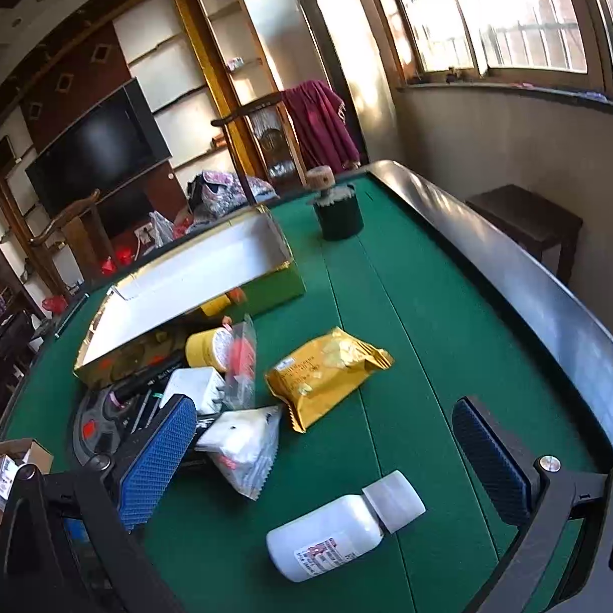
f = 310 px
> To get the white bottle located at (339, 527) sharp after focusing on the dark jar, would the focus have to move farther out? Answer in JSON.
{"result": "no"}
> If this image were rotated 180 degrees, on which side of the dark jar would the white pouch be, left or right? Answer in JSON.
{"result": "right"}
> Working left-to-right across the frame, which of the white bottle located at (339, 527) and the white pouch gets handled last, the white pouch or the white bottle located at (339, 527)? Answer in JSON.
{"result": "the white bottle"}
> If fog creeps into the image from the top edge, which of the dark jar or the white bottle located at (339, 527) is swallowed first? Answer in JSON.
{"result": "the dark jar"}
